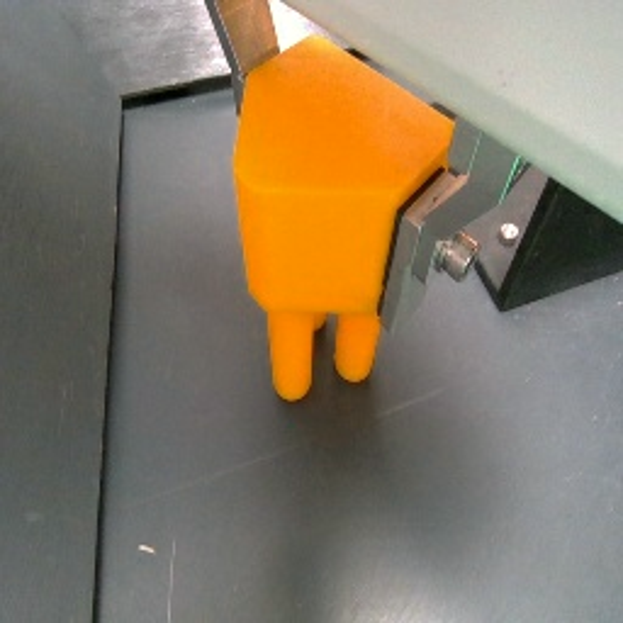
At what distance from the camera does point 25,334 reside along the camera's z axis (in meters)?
0.163

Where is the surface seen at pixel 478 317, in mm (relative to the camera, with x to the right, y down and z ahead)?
(95, 1, 208)

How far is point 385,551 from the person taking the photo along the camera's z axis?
0.506 feet

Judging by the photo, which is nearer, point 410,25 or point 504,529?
point 410,25

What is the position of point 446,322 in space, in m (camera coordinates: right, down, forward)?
(0.077, 0.003, 0.207)

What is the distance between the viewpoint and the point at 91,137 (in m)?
0.255

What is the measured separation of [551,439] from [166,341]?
0.193 metres

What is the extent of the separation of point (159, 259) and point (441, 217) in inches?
7.16

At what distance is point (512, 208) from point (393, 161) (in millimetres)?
169

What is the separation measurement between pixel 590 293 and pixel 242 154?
20.9 centimetres

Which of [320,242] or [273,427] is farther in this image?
[273,427]

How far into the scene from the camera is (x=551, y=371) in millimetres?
192

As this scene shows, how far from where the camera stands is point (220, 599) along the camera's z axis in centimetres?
14.7

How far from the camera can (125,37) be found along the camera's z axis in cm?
30.2

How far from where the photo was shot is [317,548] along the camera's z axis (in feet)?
0.509

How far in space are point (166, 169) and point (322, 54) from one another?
6.74 inches

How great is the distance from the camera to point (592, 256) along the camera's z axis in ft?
0.659

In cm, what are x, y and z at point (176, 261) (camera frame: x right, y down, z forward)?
(-7.8, -2.4, 23.1)

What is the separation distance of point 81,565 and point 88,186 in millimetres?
166

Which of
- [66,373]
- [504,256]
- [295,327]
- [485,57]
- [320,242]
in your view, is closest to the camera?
[485,57]

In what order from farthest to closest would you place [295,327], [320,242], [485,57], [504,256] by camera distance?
[504,256] > [295,327] > [320,242] > [485,57]

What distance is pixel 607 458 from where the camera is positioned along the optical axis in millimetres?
170

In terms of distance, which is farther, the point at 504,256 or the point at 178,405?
the point at 504,256
